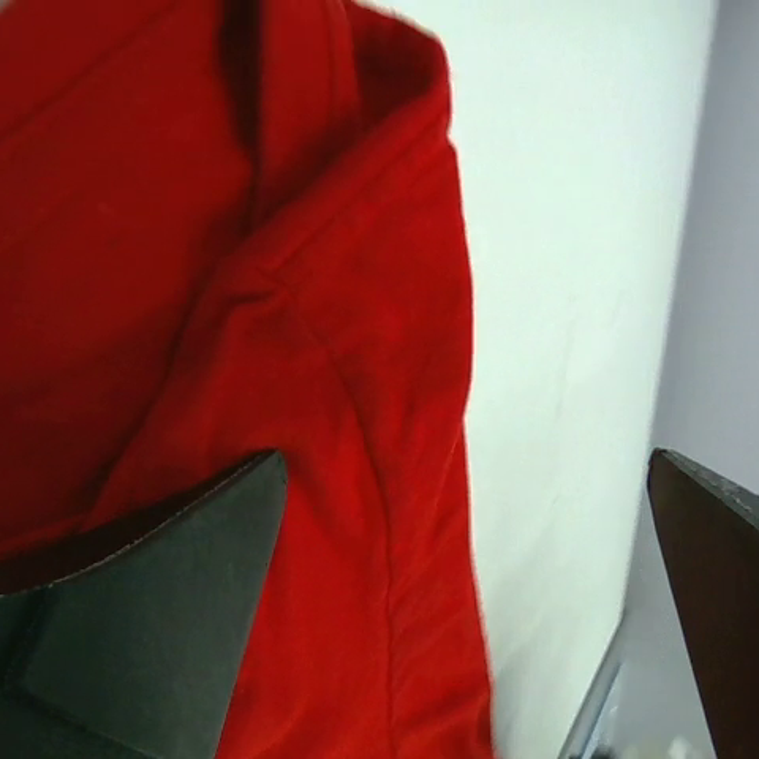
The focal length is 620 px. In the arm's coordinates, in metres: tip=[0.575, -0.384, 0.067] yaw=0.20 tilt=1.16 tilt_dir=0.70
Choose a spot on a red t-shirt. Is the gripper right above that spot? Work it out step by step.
Red t-shirt: pixel (198, 285)
Spot straight below the gripper: (338, 434)
Gap right in the picture ~ -0.024 m
Gap up in the picture ~ 0.044 m
Picture right, in the arm's axes = (cos(yaw), sin(yaw)) = (cos(0.20), sin(0.20)) = (0.980, 0.199)
Picture up, in the arm's axes = (-sin(yaw), cos(yaw)) = (-0.199, 0.980)
Move = gap right * picture right + gap up * picture up = -0.024 * (0.980, 0.199) + 0.044 * (-0.199, 0.980) = (-0.032, 0.038) m
Goal = tip + move = (0.575, -0.384) + (-0.032, 0.038) = (0.543, -0.346) m
Distance to move = sqrt((-0.032)**2 + 0.038**2) = 0.050 m
Lined up (within 0.02 m)? 0.050 >= 0.02, so no
